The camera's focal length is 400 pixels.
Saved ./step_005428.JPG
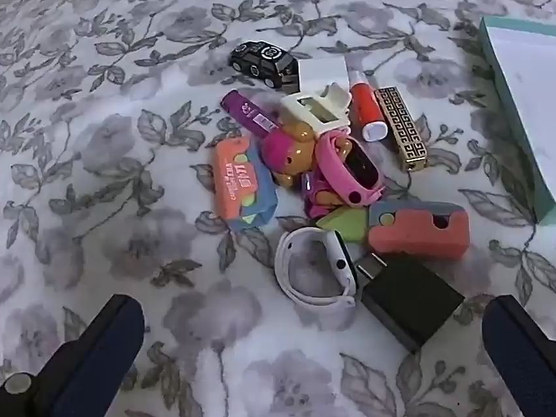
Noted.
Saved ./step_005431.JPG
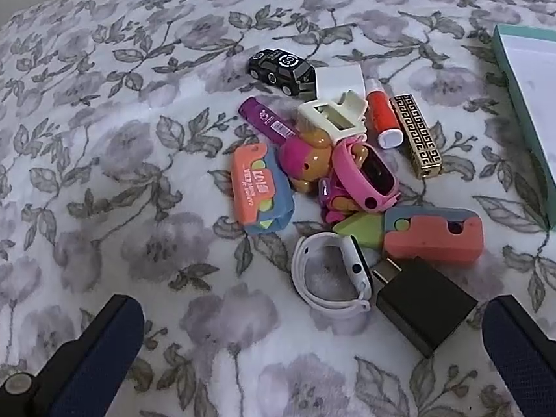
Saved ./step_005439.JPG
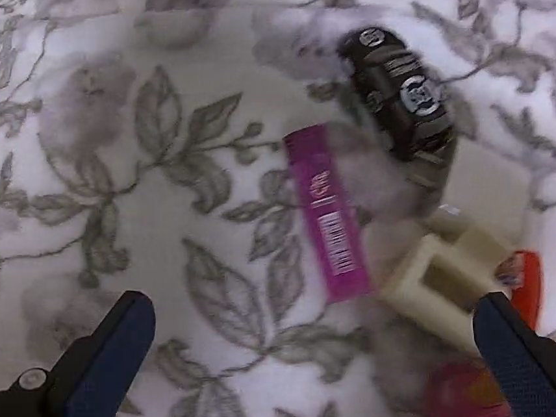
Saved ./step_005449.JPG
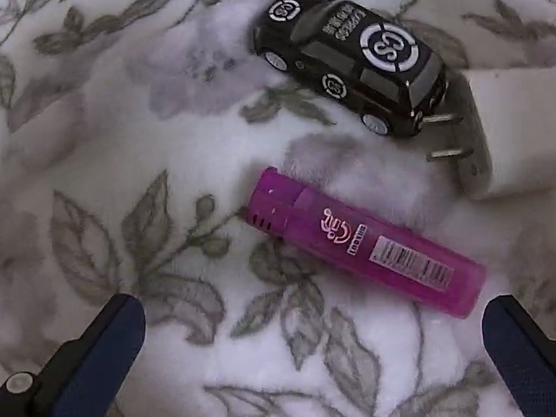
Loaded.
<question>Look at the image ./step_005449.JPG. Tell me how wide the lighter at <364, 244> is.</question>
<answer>roughly 1.9 cm</answer>
